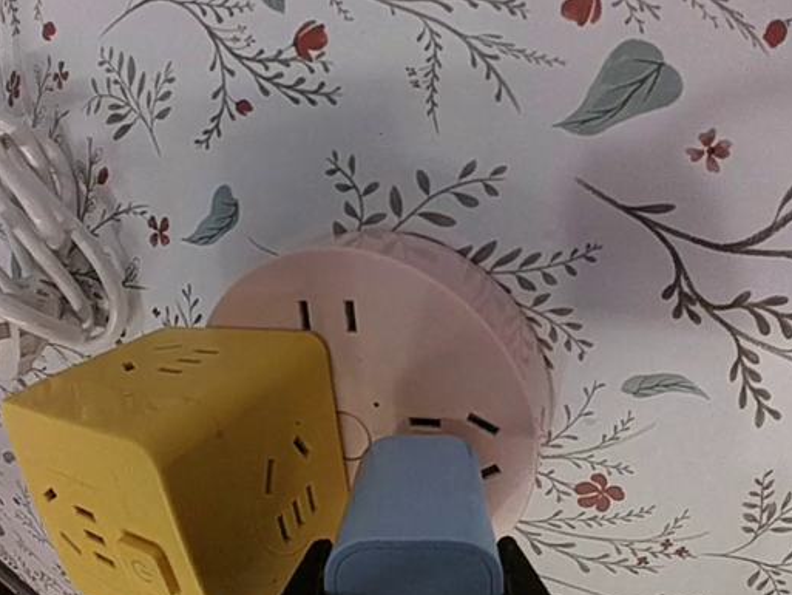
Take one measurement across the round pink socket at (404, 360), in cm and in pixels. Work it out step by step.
True size ≈ 8.1 cm
Endpoints: (305, 250), (527, 497)
Apparent size = sqrt((527 - 305)^2 + (497 - 250)^2) = 332 px
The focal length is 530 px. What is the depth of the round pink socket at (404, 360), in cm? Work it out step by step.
Distance = focal length * true size / apparent size = 530 * 8.1 / 332 = 12.9 cm
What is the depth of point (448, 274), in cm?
12.4
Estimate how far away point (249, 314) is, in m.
0.135
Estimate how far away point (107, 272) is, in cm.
17.5
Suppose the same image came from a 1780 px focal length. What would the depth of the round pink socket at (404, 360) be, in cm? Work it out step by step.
Distance = focal length * true size / apparent size = 1780 * 8.1 / 332 = 43.4 cm
